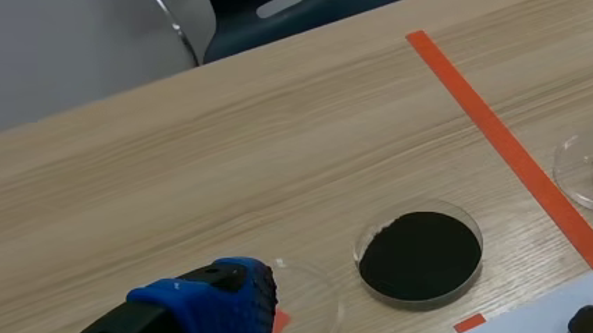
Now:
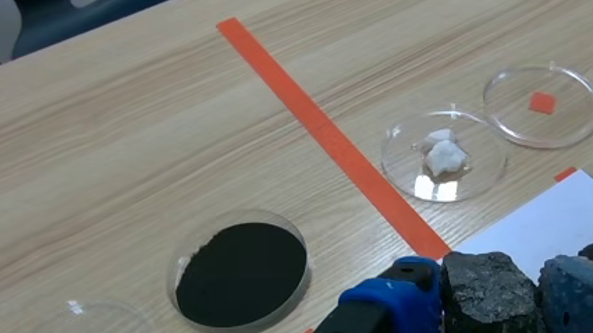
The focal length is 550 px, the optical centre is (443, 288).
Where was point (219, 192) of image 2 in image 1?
[402, 182]
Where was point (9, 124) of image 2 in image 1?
[228, 107]
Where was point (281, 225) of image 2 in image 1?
[457, 217]
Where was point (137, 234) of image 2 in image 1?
[328, 210]
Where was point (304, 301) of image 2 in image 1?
[474, 288]
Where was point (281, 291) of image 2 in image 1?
[455, 276]
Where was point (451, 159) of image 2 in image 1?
out of view
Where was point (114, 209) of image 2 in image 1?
[310, 187]
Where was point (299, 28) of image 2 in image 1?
[481, 43]
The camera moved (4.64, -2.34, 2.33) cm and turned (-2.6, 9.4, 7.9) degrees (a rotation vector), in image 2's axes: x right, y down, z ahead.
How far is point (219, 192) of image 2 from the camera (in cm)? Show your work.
Match in image 1: (402, 182)
Lens distortion: small
Corrected for the turn = (402, 182) rotated by (2.6, -9.4, -7.9) degrees = (292, 166)
Parallax in x = 292 - 219 = 73 px
Pixels from centre = 292 - 443 = -151 px
Depth = (focal length * move right - pixels from centre * move ahead) / parallax = (550 * 4.64 - (-151) * 2.33) / 73 = (2552 - (-351.83)) / 73 = 2903.83 / 73 = 39.8 cm
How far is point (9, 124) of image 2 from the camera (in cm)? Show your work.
Match in image 1: (228, 107)
Lens distortion: too large to triangulate
Estimated depth ≈ 42.6 cm
